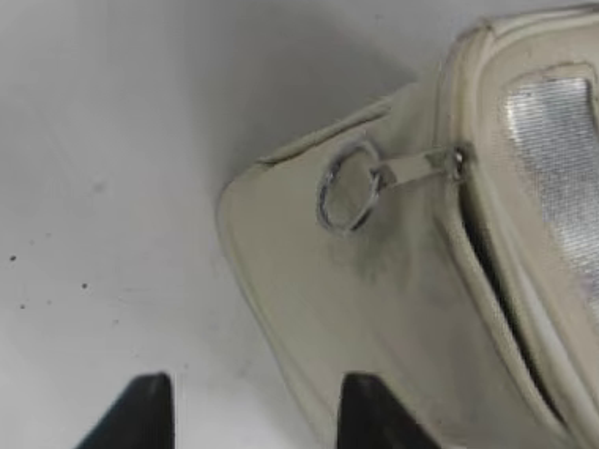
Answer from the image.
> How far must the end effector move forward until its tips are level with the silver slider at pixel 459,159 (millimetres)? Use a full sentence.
The forward distance from the fingertips along the gripper's pointing direction to the silver slider at pixel 459,159 is 90 mm.
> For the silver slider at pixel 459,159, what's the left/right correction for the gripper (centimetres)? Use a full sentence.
The side-to-side move that centers the gripper on the silver slider at pixel 459,159 is 5.3 cm right.
